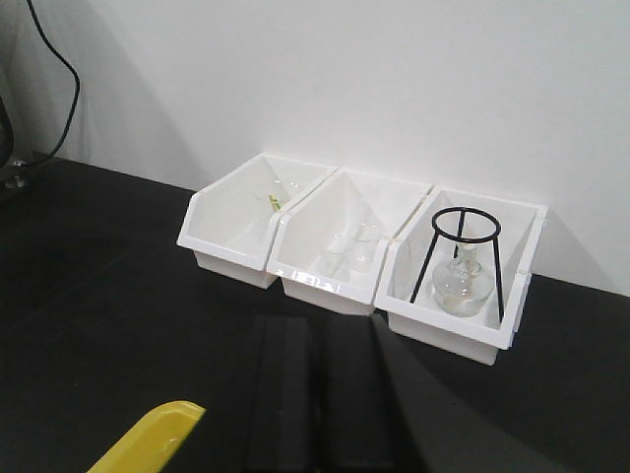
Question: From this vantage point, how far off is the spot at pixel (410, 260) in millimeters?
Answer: Roughly 633 millimeters from the viewpoint.

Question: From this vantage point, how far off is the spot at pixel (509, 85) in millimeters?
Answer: Roughly 620 millimeters from the viewpoint.

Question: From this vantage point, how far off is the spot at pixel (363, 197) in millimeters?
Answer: Roughly 792 millimeters from the viewpoint.

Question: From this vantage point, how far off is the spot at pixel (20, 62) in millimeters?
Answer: Roughly 1078 millimeters from the viewpoint.

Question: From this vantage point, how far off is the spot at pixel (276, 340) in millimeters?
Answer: Roughly 100 millimeters from the viewpoint.

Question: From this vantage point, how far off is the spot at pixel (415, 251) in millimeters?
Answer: Roughly 640 millimeters from the viewpoint.

